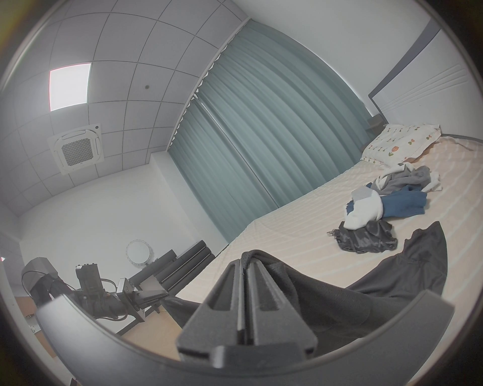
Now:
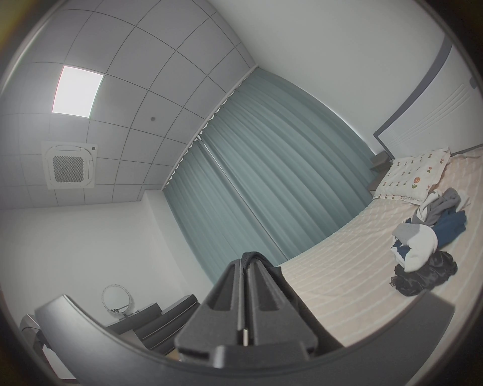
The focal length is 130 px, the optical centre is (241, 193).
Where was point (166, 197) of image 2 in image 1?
[171, 156]
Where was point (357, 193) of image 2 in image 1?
[348, 152]
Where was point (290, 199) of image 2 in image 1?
[283, 153]
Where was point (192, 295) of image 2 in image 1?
[202, 241]
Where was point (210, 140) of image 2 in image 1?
[206, 98]
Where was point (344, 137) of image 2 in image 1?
[340, 94]
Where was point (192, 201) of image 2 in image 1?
[195, 158]
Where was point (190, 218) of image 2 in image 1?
[195, 174]
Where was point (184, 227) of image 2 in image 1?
[191, 182]
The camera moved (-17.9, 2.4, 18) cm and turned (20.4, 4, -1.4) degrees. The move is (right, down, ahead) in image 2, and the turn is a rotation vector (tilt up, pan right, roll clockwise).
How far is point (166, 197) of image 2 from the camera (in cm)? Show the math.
Match in image 1: (171, 156)
Lens distortion: too large to triangulate
Estimated depth ~ 288.5 cm
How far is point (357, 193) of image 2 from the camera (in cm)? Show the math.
Match in image 1: (348, 152)
Lens distortion: too large to triangulate
Estimated depth ~ 120.5 cm
